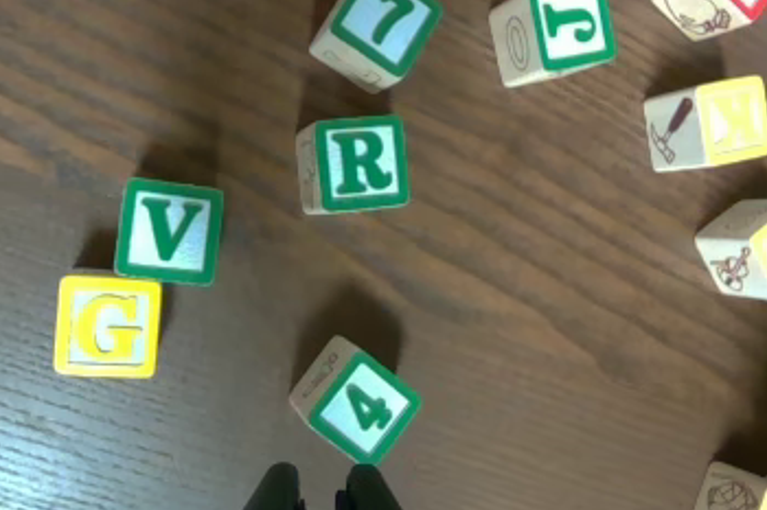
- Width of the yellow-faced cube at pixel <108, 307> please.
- 30 millimeters
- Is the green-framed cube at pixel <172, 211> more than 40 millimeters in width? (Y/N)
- N
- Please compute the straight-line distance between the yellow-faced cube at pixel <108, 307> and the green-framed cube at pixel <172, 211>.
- 35 millimeters
